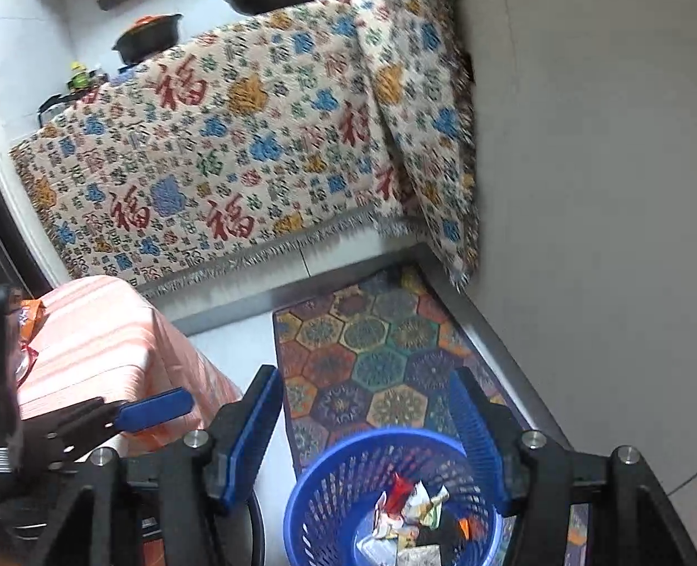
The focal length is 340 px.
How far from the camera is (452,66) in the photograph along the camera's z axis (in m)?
0.409

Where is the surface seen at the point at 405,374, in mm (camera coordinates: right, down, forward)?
(127, 203, 738)

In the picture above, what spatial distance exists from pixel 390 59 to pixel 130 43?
2.574 feet

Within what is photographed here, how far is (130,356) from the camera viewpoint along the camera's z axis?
11.84 inches

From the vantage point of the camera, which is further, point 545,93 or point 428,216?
point 428,216

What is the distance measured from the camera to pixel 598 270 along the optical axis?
296 millimetres

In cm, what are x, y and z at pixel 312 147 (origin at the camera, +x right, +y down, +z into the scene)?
(-8.4, -30.3, 72.6)

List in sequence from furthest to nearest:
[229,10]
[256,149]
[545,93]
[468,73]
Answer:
[229,10] → [256,149] → [468,73] → [545,93]

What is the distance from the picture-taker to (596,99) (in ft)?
0.701

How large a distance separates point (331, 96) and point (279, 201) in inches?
10.72

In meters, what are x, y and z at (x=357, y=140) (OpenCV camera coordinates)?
(0.018, -0.326, 0.735)

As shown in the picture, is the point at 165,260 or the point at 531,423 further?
the point at 165,260

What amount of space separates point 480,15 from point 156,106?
2.122 feet

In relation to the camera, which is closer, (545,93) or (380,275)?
(545,93)

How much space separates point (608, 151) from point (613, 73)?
0.074m

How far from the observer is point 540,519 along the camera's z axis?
0.157 ft

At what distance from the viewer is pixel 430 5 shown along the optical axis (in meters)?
0.365

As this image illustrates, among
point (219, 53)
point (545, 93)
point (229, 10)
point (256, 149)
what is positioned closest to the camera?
point (545, 93)

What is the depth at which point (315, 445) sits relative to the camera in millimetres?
651

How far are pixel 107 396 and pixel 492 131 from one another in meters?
0.563

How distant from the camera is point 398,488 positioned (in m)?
0.468

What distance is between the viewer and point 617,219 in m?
0.244

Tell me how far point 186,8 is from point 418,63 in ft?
3.309
